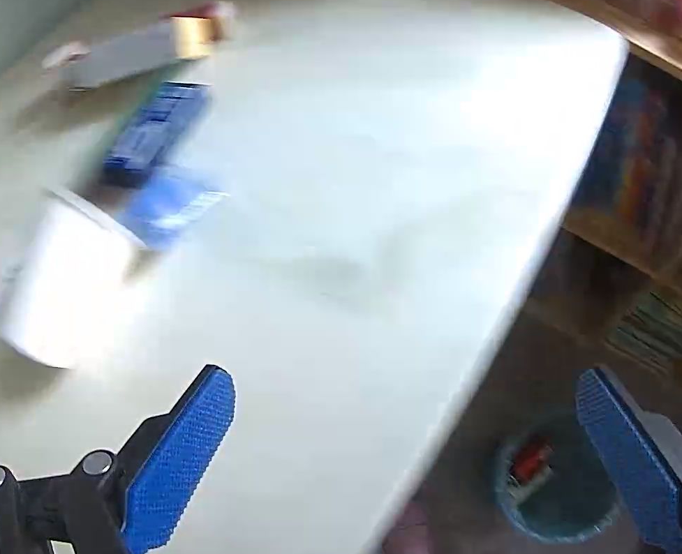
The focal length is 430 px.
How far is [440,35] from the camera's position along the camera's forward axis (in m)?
0.323

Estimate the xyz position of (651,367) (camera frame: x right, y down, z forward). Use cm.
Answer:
(74.0, 23.2, 82.7)

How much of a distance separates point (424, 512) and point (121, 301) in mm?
785

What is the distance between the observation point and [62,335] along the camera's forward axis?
0.653 feet

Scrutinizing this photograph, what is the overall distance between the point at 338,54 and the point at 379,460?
299 mm

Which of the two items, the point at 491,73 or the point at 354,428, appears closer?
the point at 354,428

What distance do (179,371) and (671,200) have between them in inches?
25.21

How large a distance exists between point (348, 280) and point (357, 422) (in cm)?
7.7

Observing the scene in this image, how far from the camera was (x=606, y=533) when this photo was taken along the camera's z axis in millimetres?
721

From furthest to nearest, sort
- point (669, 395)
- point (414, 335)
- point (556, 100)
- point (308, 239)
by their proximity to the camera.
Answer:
point (669, 395) → point (556, 100) → point (308, 239) → point (414, 335)

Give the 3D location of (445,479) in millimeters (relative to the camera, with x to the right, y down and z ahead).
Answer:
(212, 442, 838)

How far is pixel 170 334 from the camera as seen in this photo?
0.231 meters

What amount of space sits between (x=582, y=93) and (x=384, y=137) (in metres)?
0.174

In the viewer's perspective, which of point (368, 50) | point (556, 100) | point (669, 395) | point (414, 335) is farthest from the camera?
point (669, 395)

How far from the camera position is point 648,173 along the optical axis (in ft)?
1.727

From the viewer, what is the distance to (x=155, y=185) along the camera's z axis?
0.248 metres

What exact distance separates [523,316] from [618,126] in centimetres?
57.1

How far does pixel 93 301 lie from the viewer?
21.2 centimetres

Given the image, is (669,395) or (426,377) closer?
(426,377)

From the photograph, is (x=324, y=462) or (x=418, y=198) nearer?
(x=324, y=462)

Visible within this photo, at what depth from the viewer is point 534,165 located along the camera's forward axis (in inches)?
10.14

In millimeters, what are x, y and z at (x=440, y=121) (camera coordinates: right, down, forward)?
(67, -109, 279)

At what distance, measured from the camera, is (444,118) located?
280mm
